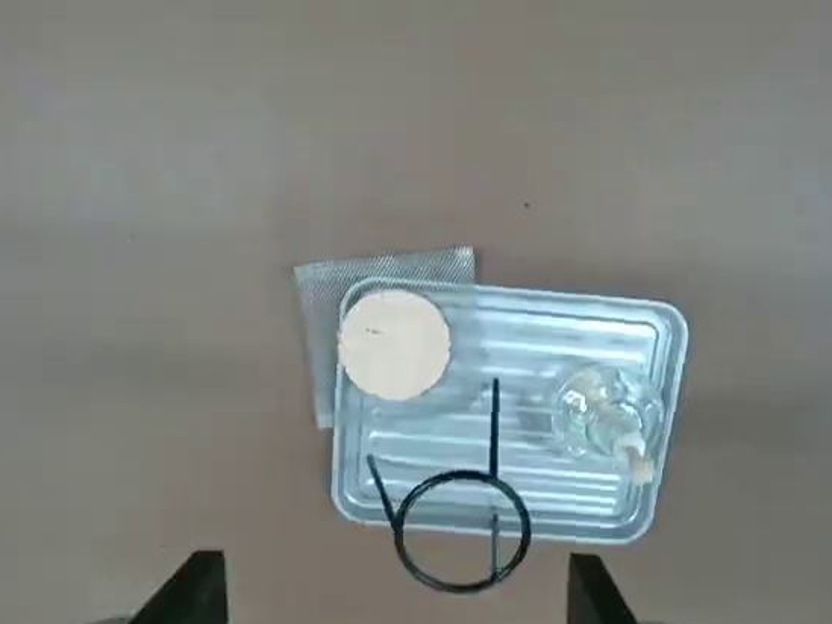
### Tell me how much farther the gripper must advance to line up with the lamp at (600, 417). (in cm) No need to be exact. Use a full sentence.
To be level with the lamp at (600, 417), the gripper must still advance 30 centimetres.

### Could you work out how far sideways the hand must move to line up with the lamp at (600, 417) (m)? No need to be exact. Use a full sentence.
The left/right displacement of the lamp at (600, 417) relative to the tool tip is 0.13 metres right.

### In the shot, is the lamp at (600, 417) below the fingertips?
No.

